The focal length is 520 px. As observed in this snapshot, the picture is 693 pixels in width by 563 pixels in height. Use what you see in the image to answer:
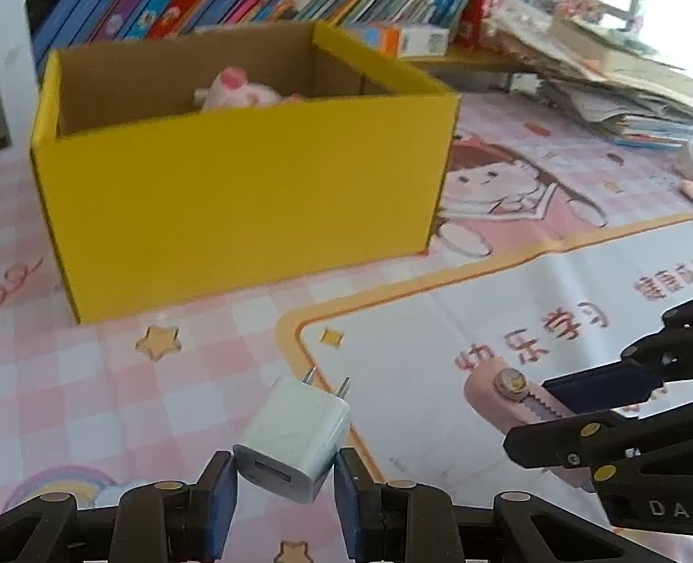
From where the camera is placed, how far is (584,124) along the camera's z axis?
0.66m

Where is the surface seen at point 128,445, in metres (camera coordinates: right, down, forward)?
(-0.102, 0.076, 0.222)

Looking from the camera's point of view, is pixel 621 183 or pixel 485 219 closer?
pixel 485 219

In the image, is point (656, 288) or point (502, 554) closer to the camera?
point (502, 554)

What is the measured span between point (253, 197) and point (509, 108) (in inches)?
20.02

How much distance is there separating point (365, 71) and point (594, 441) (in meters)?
0.32

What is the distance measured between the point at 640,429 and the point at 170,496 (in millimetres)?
132

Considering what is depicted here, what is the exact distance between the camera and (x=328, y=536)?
0.661 ft

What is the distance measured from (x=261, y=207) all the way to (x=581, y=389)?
187mm

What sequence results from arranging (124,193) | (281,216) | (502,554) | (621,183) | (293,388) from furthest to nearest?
(621,183), (281,216), (124,193), (293,388), (502,554)

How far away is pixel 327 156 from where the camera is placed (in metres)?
0.28

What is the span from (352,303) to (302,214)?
62 mm

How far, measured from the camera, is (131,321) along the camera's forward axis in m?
0.28

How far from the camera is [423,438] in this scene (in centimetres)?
24.7

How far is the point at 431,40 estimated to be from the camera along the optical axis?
657mm

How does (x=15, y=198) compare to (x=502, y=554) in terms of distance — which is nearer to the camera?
(x=502, y=554)

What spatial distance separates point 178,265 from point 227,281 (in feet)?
0.11

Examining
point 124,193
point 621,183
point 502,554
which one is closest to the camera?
point 502,554

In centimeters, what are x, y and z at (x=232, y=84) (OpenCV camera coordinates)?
(-8.6, -15.7, 38.6)

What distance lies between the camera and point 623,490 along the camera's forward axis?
122mm

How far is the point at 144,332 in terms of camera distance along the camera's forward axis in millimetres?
279

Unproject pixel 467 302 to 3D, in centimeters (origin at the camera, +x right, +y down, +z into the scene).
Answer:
(7.8, 1.2, 33.1)

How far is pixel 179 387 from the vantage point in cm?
25.3
